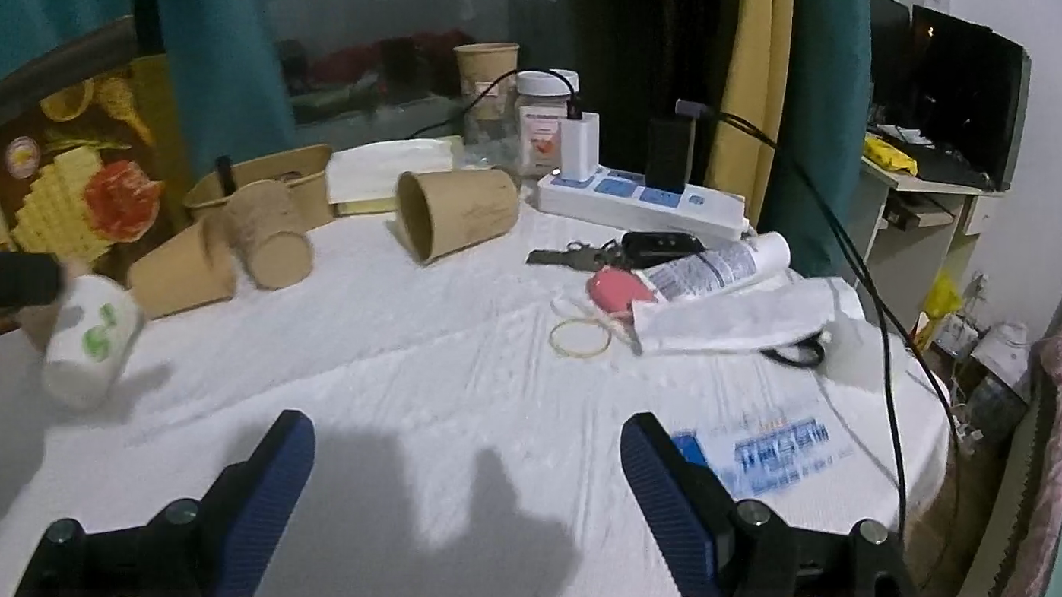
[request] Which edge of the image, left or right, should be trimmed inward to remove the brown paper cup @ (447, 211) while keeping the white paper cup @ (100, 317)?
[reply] Right.
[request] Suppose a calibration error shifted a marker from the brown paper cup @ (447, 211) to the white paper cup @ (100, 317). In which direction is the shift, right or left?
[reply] Left.
